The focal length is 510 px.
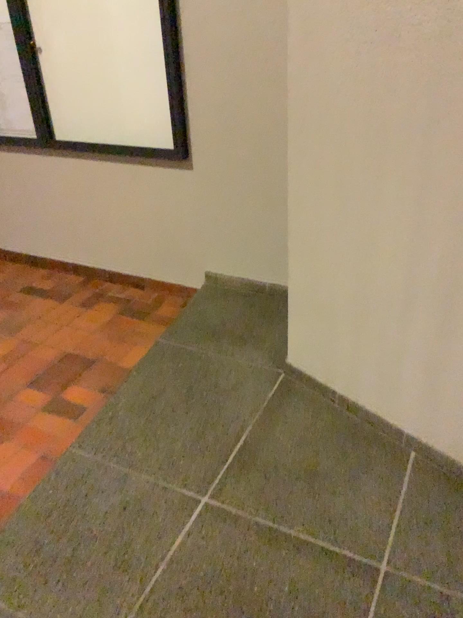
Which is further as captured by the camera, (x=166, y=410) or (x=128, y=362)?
(x=128, y=362)

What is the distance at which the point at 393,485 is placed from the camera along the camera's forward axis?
1707 millimetres

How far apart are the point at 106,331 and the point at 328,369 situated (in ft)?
4.60

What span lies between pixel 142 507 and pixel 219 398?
581 mm

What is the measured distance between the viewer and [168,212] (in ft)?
9.77

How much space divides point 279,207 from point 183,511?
1568 mm

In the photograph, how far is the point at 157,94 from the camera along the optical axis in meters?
2.64

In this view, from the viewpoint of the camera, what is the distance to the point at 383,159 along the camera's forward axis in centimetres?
151

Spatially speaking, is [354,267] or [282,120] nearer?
[354,267]

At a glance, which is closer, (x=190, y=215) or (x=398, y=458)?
(x=398, y=458)

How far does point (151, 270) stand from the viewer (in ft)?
10.6

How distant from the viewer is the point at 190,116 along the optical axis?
2.63 m

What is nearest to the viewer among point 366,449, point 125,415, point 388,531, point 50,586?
point 50,586

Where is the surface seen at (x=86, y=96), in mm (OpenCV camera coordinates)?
(-795, -1137, 2846)

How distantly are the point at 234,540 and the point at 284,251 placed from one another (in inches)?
62.9

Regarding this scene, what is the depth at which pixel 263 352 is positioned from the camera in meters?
2.40

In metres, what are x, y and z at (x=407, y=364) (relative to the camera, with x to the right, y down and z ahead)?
(0.59, 0.21, 1.72)

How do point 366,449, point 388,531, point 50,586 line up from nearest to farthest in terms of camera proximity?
point 50,586 < point 388,531 < point 366,449

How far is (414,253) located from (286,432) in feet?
2.72

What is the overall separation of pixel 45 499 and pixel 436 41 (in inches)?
70.1

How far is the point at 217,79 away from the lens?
246 centimetres

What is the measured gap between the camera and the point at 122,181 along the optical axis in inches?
119

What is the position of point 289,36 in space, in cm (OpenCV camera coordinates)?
(19, -86, 167)
